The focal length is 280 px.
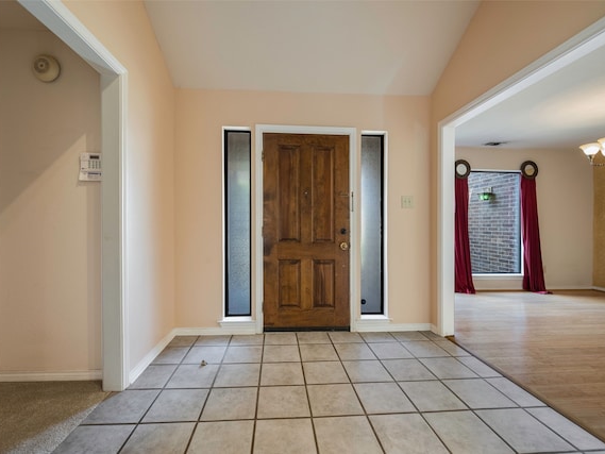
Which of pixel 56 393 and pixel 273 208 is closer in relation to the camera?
pixel 56 393

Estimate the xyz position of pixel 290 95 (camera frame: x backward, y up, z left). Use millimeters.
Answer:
(-2751, 1308, 124)

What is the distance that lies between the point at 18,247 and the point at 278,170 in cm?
205

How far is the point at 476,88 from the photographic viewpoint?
7.51 ft

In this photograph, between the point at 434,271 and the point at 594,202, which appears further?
the point at 594,202

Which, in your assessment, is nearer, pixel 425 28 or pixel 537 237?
pixel 425 28

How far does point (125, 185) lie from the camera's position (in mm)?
1783

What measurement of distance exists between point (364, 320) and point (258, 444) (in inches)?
67.6

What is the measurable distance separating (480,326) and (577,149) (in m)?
4.24

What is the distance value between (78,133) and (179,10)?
4.04ft

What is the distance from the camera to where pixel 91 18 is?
1468 millimetres

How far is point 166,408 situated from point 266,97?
265 cm

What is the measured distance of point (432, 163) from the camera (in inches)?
114

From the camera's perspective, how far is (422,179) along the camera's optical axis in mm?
2913

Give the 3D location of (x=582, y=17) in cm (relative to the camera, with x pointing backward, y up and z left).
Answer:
(-153, 111, -147)

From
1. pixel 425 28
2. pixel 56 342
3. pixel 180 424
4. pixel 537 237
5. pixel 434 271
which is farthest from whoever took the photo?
pixel 537 237

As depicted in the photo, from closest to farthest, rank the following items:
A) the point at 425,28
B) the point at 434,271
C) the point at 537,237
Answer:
the point at 425,28
the point at 434,271
the point at 537,237

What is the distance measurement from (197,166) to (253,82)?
3.19 ft

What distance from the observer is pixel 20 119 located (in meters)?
1.80

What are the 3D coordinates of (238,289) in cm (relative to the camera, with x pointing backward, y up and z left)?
(-286, -65, 67)

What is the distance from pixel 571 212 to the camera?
510 centimetres

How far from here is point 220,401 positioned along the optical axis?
5.52ft

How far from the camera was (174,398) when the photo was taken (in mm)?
1704
